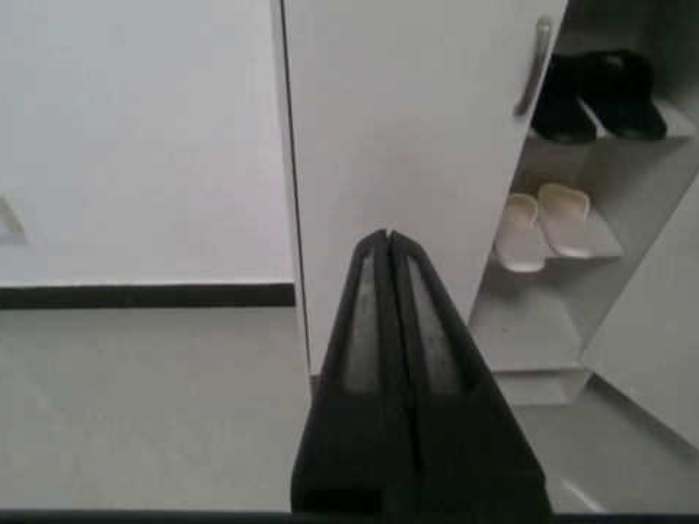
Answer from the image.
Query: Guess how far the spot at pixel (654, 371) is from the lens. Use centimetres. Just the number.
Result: 73.3
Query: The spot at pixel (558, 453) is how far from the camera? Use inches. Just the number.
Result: 35.2
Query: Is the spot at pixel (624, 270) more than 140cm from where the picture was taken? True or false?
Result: false
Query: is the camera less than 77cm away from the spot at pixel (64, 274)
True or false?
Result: false
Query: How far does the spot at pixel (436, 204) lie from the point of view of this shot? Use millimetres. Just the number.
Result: 560
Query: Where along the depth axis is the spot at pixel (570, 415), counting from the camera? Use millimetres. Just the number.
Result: 948
